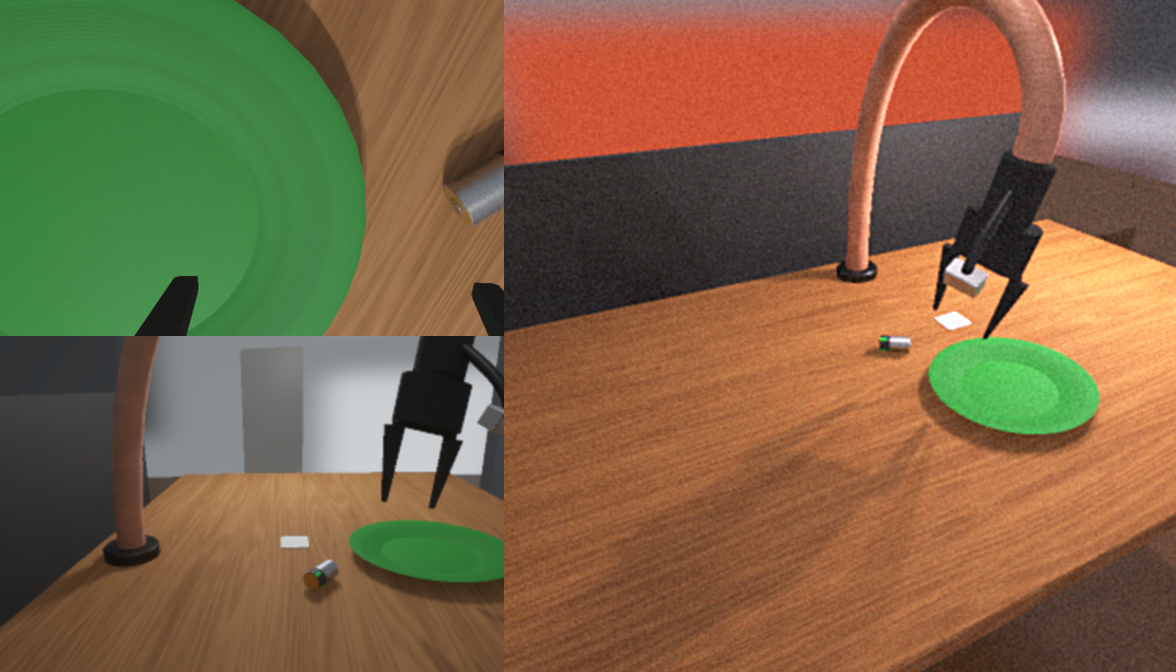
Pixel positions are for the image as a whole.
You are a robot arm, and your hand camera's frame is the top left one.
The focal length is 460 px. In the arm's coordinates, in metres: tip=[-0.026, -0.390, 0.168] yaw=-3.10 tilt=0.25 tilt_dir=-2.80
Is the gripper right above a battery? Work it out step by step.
Battery: pixel (499, 181)
Where the gripper would land: (273, 159)
Offset right in the picture ≈ 0.112 m
Offset up in the picture ≈ -0.014 m
Picture right, in the arm's axes = (cos(yaw), sin(yaw)) = (cos(-3.10), sin(-3.10)) = (-0.999, -0.042)
Picture up, in the arm's axes = (-sin(yaw), cos(yaw)) = (0.042, -0.999)
Move = offset right * picture right + offset up * picture up = 0.112 * (-0.999, -0.042) + (-0.014) * (0.042, -0.999) = (-0.112, 0.009) m
Target = tip + move = (-0.026, -0.390) + (-0.112, 0.009) = (-0.138, -0.381) m
Distance to move = sqrt((-0.112)^2 + 0.009^2) = 0.112 m
Lined up (within 0.02 m)? 0.112 >= 0.02, so no
